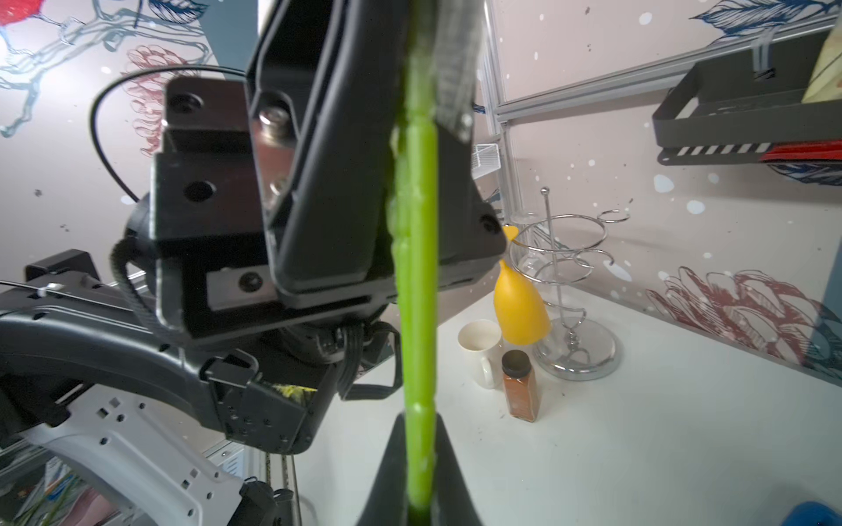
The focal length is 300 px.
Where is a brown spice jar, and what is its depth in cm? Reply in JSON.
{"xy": [519, 387], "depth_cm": 45.3}
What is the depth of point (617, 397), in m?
0.475
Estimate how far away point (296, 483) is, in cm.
51.1
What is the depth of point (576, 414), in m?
0.471
